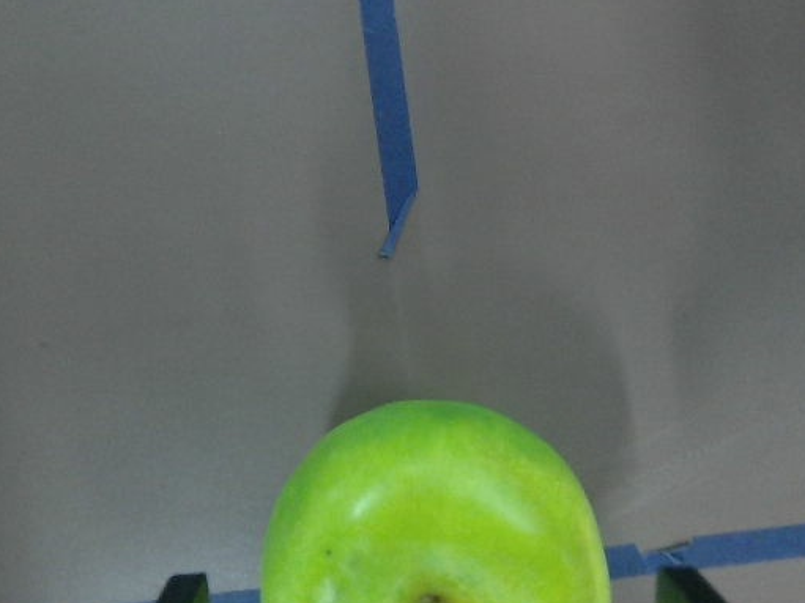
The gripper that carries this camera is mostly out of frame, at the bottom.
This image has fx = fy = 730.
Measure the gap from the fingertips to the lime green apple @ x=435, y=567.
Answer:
0.8 centimeters
